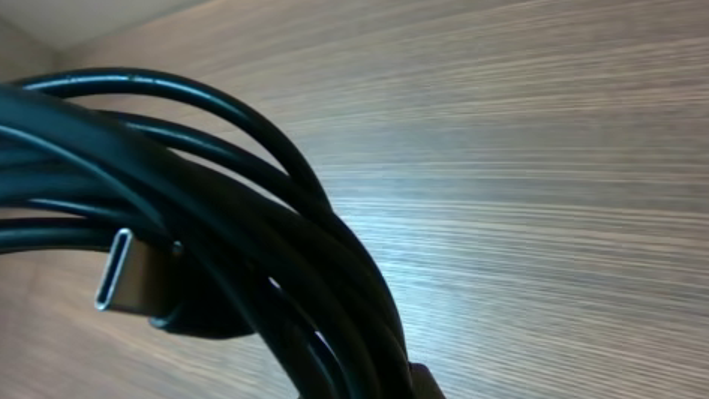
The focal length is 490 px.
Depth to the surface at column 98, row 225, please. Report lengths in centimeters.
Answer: The surface at column 98, row 225 sits about 7.5 cm away.
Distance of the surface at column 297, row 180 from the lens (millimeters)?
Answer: It's 92 mm away.
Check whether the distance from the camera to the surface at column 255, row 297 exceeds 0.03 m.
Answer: yes
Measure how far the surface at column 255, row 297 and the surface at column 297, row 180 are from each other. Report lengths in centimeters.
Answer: ~2.7 cm
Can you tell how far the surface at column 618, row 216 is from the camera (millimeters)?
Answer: Estimated at 227 mm.
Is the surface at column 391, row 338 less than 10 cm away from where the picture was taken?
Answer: yes
